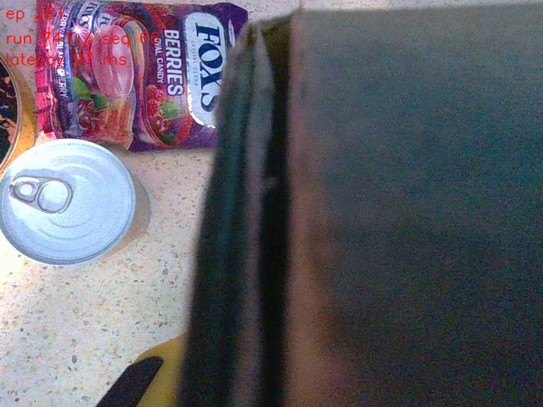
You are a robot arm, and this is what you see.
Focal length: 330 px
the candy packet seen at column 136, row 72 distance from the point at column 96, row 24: 1.7 inches
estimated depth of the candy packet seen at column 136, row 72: 9.5 inches
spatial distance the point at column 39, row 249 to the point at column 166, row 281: 3.6 inches
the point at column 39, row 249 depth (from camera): 7.3 inches
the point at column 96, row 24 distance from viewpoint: 9.3 inches
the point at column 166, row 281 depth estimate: 10.0 inches
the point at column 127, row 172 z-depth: 7.9 inches
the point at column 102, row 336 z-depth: 9.4 inches
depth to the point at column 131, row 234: 9.0 inches
